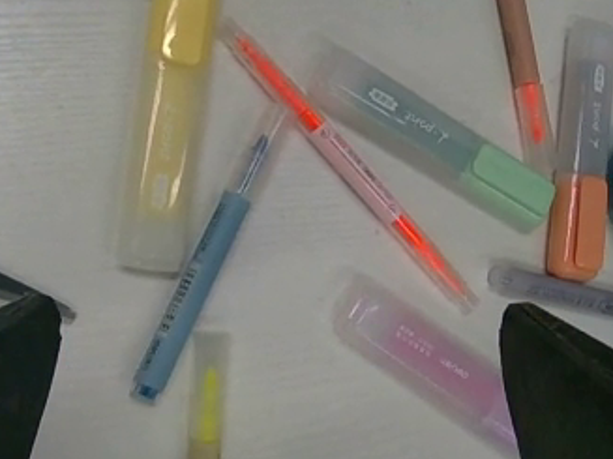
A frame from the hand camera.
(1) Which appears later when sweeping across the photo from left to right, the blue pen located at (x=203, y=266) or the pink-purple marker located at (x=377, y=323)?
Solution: The pink-purple marker
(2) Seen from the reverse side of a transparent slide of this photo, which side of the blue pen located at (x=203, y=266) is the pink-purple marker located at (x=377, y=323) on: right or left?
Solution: Left
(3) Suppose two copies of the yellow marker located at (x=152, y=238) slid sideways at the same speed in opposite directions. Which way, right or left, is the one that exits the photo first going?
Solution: Left
